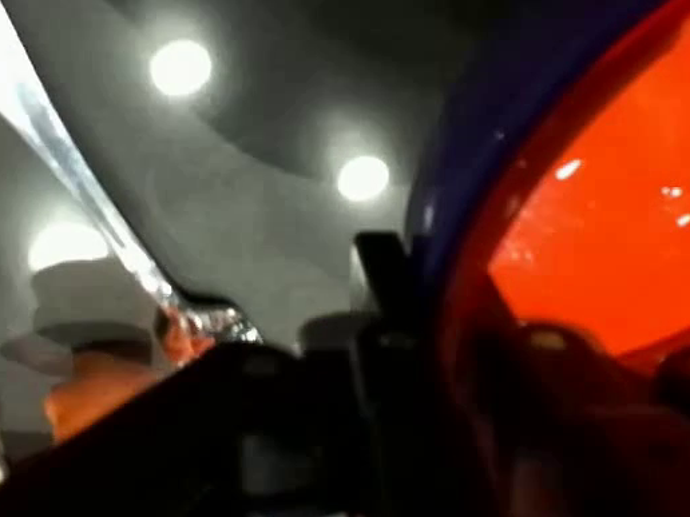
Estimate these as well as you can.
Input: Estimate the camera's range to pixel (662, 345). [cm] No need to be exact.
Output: It's about 22 cm away.
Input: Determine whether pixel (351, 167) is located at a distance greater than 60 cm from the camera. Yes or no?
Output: No.
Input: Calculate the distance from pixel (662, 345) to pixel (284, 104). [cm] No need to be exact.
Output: Just about 10 cm.
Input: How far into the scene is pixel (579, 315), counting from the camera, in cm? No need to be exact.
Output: It's about 22 cm away.
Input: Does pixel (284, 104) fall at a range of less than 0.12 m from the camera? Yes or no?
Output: No.
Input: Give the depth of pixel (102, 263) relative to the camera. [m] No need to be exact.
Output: 0.24 m, roughly.
